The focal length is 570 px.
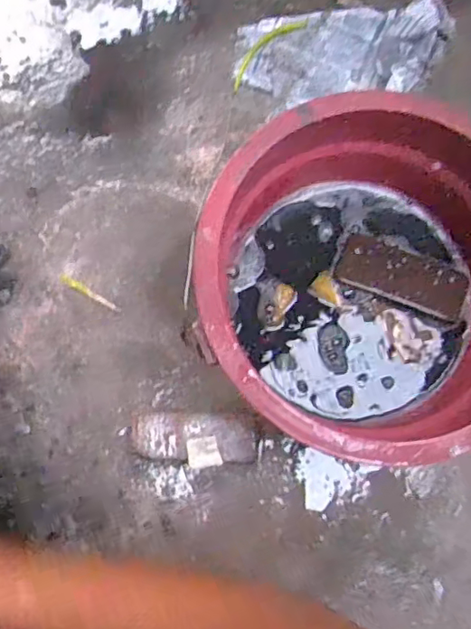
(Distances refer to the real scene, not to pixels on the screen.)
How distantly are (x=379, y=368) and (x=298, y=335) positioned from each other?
75 millimetres

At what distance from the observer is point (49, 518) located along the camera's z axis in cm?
56.7

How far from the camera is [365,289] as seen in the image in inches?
20.01

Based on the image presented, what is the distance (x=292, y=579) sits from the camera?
1.843 ft

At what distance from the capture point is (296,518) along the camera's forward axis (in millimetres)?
572

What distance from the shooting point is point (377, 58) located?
706 millimetres

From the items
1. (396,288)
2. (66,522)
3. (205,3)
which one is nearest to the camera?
(396,288)

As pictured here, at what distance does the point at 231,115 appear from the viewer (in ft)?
2.223

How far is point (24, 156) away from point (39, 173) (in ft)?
0.090

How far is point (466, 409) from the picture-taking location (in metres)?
0.427

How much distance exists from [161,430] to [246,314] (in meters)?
0.160

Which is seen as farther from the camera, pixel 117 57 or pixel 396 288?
pixel 117 57

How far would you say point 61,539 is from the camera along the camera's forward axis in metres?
0.566

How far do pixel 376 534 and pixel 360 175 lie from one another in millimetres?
359

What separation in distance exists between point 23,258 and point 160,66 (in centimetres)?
28.0

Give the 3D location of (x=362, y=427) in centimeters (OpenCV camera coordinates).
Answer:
(10.7, 9.5, 47.9)

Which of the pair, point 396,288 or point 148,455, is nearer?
point 396,288

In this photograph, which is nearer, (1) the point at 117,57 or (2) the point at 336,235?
(2) the point at 336,235

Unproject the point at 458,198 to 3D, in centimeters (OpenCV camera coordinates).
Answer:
(19.5, -10.2, 49.8)

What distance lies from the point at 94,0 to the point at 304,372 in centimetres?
53.0

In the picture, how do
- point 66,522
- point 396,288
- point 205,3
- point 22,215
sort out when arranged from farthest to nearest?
1. point 205,3
2. point 22,215
3. point 66,522
4. point 396,288

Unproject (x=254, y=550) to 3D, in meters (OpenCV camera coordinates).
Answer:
(0.019, 0.234, 0.564)

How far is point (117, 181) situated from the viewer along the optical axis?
0.645 m
